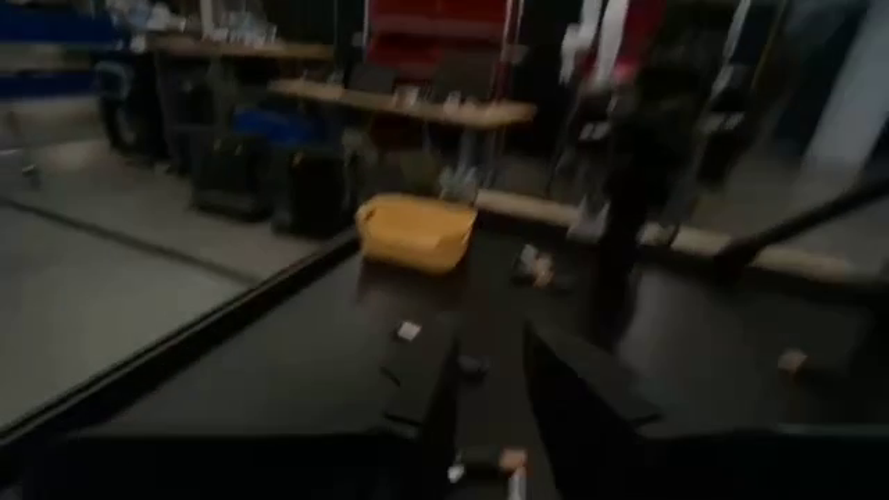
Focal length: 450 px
Operator: Test: the yellow tray width greater than 40 centimeters?
Robot: Nope.
